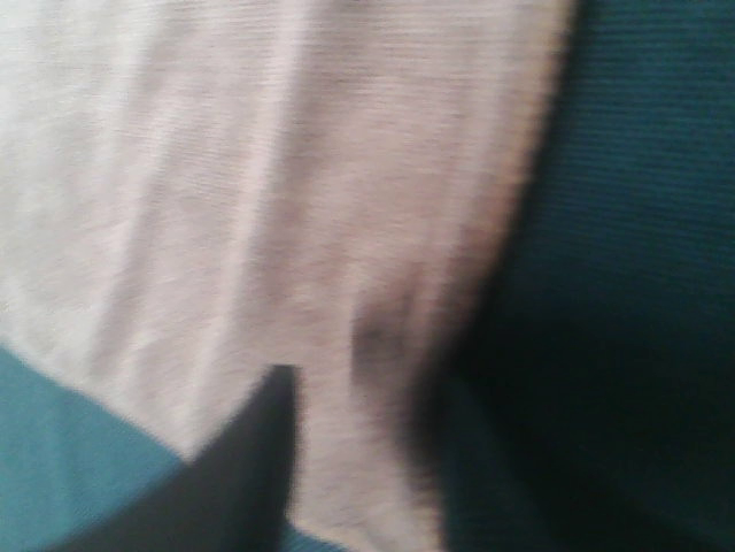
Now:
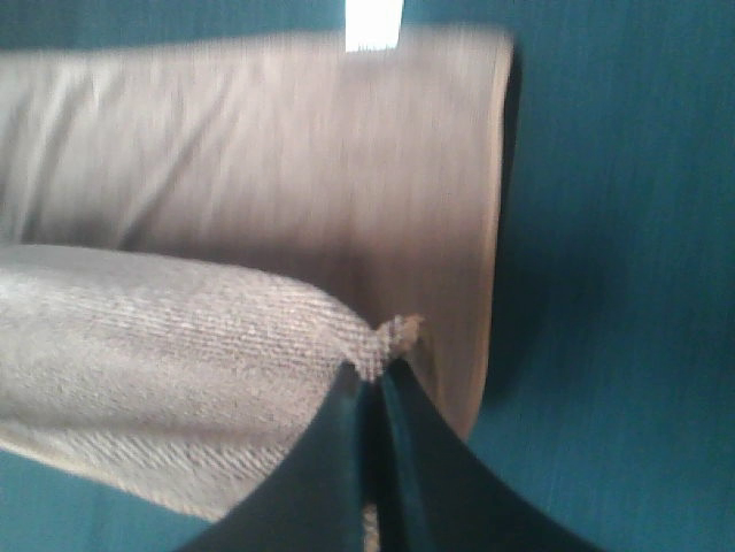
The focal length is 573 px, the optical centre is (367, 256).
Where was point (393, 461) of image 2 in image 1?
on the gripper
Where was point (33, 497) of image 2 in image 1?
out of view
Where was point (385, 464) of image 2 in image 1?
on the gripper
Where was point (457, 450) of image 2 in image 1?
on the gripper
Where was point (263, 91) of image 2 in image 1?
out of view
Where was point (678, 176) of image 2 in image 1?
out of view
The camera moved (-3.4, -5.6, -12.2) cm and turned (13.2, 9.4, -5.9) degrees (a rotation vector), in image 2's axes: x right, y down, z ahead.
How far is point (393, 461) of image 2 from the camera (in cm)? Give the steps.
Match in image 1: it moves with the camera, so can't triangulate
Depth ≈ 8.6 cm
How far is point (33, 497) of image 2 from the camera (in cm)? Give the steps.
Match in image 1: out of view, so can't triangulate
Depth ≈ 34.8 cm
